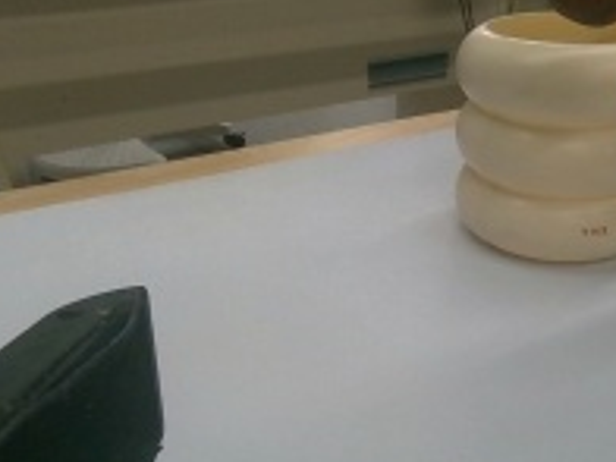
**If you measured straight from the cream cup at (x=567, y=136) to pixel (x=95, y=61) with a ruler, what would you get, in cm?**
about 124.2 cm

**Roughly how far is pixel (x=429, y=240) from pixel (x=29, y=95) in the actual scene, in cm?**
about 120.0 cm

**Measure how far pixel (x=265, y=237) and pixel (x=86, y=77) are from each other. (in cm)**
about 114.1 cm

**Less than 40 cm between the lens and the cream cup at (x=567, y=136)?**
yes

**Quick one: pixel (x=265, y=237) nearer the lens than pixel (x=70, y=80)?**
yes

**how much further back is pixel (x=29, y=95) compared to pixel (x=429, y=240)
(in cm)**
about 102.6 cm

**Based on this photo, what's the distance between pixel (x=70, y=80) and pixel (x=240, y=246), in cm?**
about 114.4 cm

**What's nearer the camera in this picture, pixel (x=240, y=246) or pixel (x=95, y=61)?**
pixel (x=240, y=246)

